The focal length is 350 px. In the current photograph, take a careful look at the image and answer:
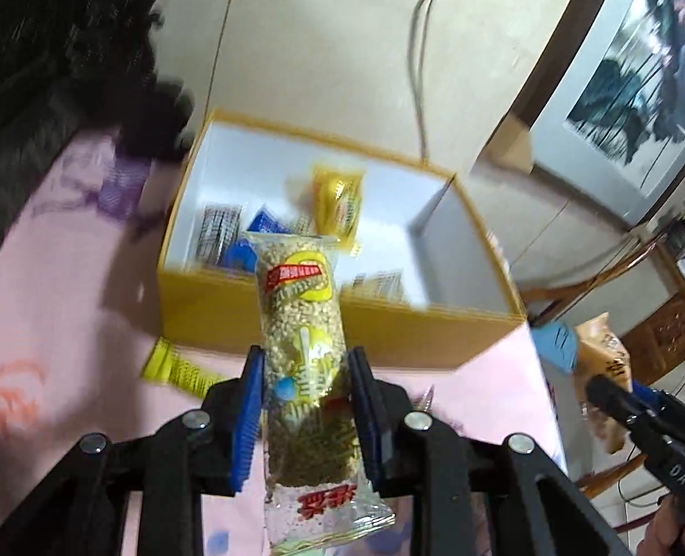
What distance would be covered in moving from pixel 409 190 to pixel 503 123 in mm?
255

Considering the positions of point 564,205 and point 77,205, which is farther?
point 564,205

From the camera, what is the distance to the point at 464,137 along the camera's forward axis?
0.549 metres

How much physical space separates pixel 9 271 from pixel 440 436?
39.3 cm

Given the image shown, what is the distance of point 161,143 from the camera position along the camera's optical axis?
39.9cm

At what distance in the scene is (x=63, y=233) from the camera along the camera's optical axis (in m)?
0.294

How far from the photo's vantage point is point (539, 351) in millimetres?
875

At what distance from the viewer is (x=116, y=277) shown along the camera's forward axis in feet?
0.974

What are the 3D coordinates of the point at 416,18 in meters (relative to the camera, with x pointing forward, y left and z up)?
(0.379, -0.115, 0.358)

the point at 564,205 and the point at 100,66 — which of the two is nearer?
the point at 100,66

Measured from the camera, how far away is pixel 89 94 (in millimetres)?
313

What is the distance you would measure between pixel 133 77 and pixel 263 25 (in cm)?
18.6

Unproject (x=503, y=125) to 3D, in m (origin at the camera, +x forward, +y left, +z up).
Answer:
(0.519, -0.288, 0.261)

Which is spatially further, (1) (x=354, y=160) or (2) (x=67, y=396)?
(1) (x=354, y=160)

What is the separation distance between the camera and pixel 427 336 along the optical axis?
300 mm

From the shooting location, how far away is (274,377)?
10.9 cm

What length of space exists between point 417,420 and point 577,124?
676mm

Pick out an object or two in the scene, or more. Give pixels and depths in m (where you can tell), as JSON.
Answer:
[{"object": "open yellow box", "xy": [420, 338], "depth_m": 0.301}, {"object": "clear grain-bar packet", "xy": [301, 337]}]
